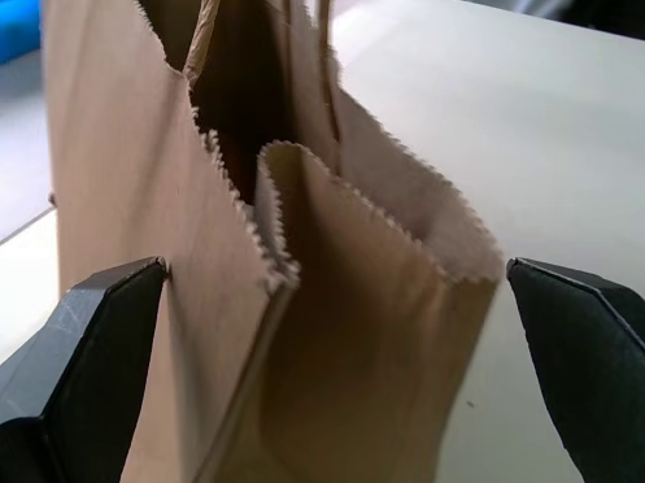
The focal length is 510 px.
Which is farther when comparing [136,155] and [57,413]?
[136,155]

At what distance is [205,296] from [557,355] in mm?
59

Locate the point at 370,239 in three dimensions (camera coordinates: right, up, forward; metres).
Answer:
(0.007, 0.000, 0.078)

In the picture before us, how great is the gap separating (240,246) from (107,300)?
21 mm

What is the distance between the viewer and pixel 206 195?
0.268 feet

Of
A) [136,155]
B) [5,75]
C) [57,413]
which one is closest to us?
[57,413]

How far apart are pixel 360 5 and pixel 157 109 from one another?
55.0 centimetres

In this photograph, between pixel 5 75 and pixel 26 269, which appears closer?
pixel 26 269

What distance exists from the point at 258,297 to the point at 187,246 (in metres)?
0.030

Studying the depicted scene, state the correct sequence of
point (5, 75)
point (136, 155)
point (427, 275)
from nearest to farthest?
point (427, 275)
point (136, 155)
point (5, 75)

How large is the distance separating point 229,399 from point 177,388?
0.023 m

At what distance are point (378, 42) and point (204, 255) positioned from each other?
0.460 meters

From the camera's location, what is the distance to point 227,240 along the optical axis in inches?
2.94

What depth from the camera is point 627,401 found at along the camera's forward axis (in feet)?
0.236

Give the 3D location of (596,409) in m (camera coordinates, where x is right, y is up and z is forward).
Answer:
(0.041, -0.025, 0.078)

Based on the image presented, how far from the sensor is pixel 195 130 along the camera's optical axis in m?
0.087

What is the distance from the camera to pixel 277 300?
64 millimetres

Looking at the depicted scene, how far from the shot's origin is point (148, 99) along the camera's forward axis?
0.106 m

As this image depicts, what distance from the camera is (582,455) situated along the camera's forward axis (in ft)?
0.268

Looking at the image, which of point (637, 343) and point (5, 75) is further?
point (5, 75)

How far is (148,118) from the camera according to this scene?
0.107m

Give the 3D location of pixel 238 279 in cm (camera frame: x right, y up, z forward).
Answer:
(-1.2, -0.5, 7.1)

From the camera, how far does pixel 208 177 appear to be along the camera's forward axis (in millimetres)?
82
